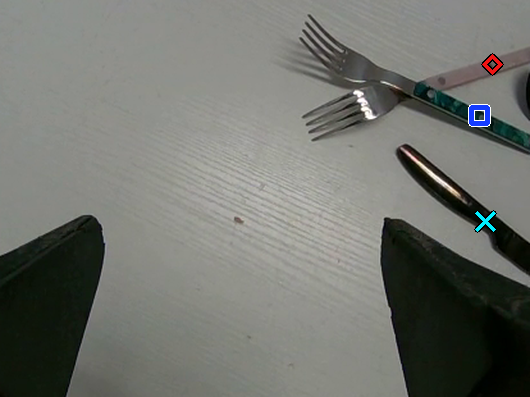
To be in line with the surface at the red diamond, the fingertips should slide 7.5 inches to the right.
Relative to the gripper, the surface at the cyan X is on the right.
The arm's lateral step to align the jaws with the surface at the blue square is 6.8 inches to the right.
